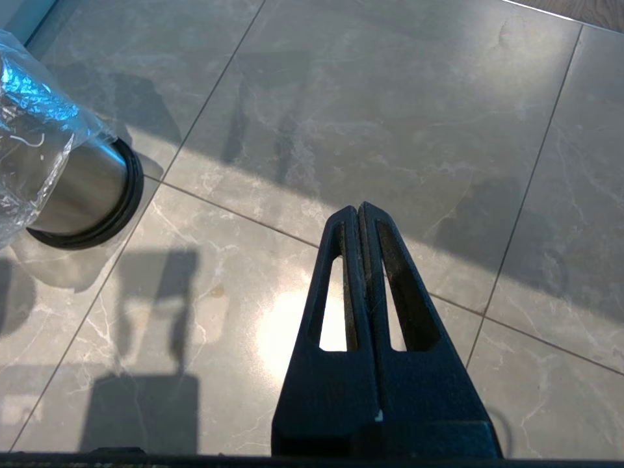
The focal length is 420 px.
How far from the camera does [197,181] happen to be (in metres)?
0.744

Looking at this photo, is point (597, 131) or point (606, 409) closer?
point (606, 409)

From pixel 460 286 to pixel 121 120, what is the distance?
2.215ft

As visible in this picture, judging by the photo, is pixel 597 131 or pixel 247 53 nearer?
pixel 597 131

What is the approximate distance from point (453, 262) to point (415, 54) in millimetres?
398

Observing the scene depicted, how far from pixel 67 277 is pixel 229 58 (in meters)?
0.493

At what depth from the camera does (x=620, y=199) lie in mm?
661

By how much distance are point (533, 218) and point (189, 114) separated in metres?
0.632

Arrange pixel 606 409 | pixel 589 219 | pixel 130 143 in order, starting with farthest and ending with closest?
pixel 130 143 → pixel 589 219 → pixel 606 409

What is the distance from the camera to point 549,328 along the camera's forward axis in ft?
2.028

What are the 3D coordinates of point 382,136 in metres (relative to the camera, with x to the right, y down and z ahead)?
(0.124, -0.170, 0.733)

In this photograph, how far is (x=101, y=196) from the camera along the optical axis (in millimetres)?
675

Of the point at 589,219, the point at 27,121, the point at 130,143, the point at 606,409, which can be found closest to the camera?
the point at 27,121

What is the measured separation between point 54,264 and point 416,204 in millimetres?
631

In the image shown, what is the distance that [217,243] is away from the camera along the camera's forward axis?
0.710 meters

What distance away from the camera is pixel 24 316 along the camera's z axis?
2.330 feet

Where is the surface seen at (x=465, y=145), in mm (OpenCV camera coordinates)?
(265, -153, 713)

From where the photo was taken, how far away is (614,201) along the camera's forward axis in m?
0.661

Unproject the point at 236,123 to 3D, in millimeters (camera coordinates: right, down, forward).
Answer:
(-138, -200, 766)

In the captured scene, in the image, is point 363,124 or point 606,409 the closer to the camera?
point 606,409

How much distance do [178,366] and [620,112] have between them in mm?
861

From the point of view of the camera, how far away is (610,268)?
634 millimetres

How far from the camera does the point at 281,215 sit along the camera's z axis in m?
0.712
